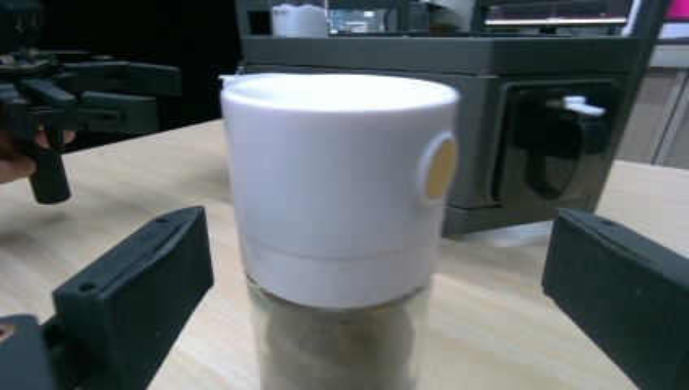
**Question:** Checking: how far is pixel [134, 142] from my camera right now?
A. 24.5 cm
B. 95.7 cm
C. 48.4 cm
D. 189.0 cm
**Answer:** C

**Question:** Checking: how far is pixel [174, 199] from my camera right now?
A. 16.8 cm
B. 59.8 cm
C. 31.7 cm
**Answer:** C

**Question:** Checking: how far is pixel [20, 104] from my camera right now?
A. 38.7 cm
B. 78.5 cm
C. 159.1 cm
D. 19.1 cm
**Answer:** D

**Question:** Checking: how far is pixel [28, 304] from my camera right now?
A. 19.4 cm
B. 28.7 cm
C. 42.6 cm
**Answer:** A

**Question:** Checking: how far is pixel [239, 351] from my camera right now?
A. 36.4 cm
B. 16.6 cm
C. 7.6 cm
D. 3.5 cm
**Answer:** B

